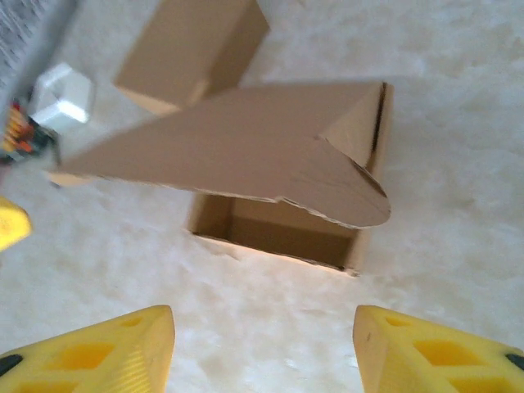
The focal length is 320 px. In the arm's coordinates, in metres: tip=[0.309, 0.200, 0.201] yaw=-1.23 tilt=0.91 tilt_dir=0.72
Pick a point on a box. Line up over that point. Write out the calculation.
Box: pixel (274, 233)
Where the gripper would land: (366, 323)
Gap right in the image ~ -0.076 m
Gap up in the image ~ 0.082 m
Image right, in the arm's axes = (cos(yaw), sin(yaw)) = (cos(-1.23), sin(-1.23)) = (0.334, -0.942)
Image up, in the arm's axes = (-sin(yaw), cos(yaw)) = (0.942, 0.334)
Move = gap right * image right + gap up * image up = -0.076 * (0.334, -0.942) + 0.082 * (0.942, 0.334) = (0.052, 0.099) m
Target = tip + move = (0.309, 0.200) + (0.052, 0.099) = (0.361, 0.299) m
Length of the move = sqrt(0.052**2 + 0.099**2) = 0.112 m
Lined up before moving (within 0.02 m)? 0.112 >= 0.02, so no
